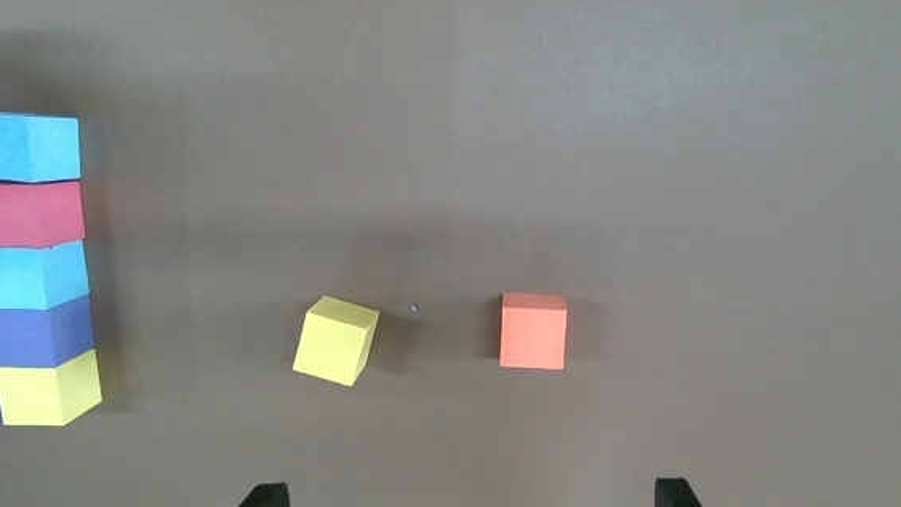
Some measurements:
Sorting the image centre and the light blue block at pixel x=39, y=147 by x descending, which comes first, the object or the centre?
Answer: the centre
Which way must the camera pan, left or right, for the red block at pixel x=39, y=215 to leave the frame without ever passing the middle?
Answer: right
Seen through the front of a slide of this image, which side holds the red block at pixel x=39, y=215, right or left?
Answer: left
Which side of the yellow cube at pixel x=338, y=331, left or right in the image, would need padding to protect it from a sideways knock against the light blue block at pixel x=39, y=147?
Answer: left
